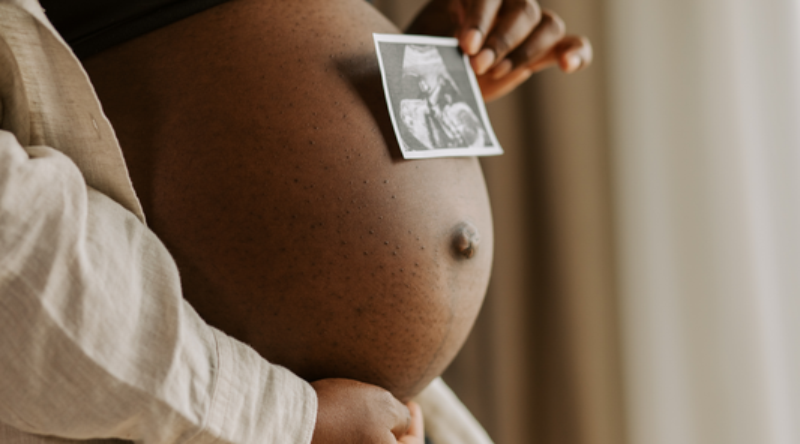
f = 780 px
Query: What would the ultrasound photo at (434, 98) measure tip to tip? Measure in inches.
Result: 4.3 inches
Query: Looking at this photo, what's the depth of the ultrasound photo at (434, 98)? Measure in inches.
Result: 23.4 inches
